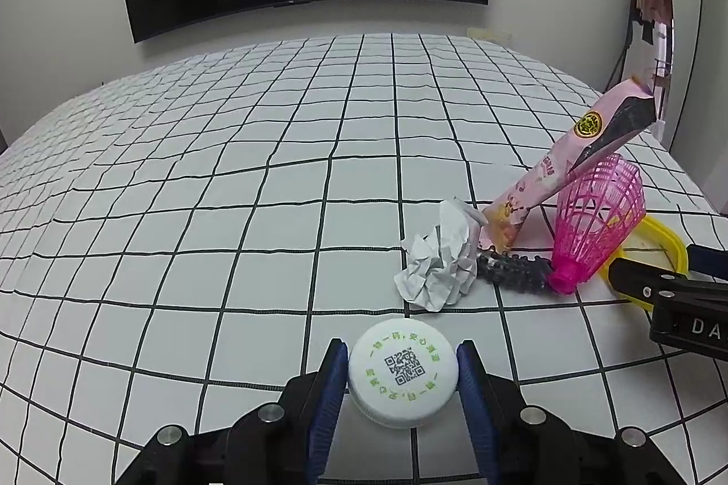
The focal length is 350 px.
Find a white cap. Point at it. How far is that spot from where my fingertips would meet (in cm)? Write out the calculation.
Where the fingertips would meet: pixel (402, 352), depth ≈ 13.1 cm
White cap: pixel (403, 366), depth ≈ 11.3 cm
Ahead = object depth - fingertip depth = 11.3 - 13.1 = -1.8 cm
Right of the fingertips ≈ 0.0 cm
Down from the fingertips ≈ 0.1 cm
Straight-line distance = √(ahead² + right² + down²) = √((-1.8)² + 0.0² + 0.1²) = 1.8 cm
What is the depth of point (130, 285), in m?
0.161
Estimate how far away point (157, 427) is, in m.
0.114
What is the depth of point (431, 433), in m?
0.126
